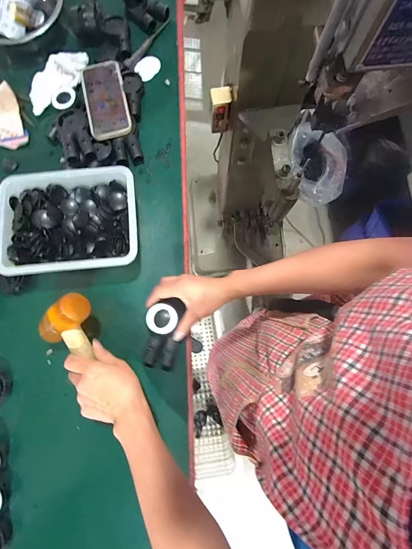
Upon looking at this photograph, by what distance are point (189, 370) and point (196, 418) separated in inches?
34.00

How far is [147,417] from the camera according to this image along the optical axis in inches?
14.84

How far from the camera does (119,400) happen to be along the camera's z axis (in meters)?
0.380

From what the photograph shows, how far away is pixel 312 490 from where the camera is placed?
0.683 ft

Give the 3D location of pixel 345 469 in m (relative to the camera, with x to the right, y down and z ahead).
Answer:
(0.093, 0.131, 0.190)

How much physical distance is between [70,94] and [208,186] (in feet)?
2.975

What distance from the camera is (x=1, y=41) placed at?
1.864 feet

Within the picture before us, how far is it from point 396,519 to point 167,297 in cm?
36.1

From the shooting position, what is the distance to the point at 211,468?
97.3cm

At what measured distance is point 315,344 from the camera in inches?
13.20

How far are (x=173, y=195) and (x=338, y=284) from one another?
34.0 cm

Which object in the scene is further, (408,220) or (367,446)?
(408,220)

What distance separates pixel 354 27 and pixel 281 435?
37.1 cm

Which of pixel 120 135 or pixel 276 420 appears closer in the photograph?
pixel 276 420

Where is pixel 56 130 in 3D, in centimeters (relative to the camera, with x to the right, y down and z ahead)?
(-28.7, -27.7, 54.2)

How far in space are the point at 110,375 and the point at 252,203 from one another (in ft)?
3.327

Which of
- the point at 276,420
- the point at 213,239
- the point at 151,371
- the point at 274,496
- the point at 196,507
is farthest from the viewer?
the point at 213,239

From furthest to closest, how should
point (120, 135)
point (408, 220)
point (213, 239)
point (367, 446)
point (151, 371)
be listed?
1. point (213, 239)
2. point (408, 220)
3. point (120, 135)
4. point (151, 371)
5. point (367, 446)

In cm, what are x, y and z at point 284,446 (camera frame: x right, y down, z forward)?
(7.2, 15.8, 26.0)

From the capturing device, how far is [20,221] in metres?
0.493

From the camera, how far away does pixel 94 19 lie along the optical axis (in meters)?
0.577

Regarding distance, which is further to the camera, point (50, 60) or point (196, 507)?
point (50, 60)

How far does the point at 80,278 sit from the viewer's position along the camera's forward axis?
526 mm
